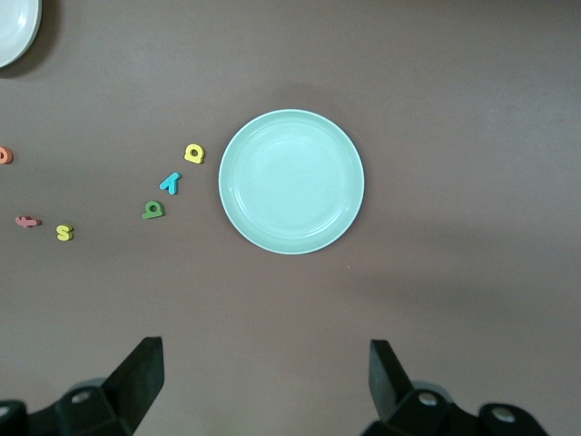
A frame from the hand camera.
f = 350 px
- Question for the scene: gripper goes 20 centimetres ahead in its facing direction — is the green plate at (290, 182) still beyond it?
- yes
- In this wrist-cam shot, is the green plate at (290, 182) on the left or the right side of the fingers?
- right
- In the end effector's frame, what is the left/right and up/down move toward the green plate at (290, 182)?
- right: 1.1 centimetres / up: 7.3 centimetres
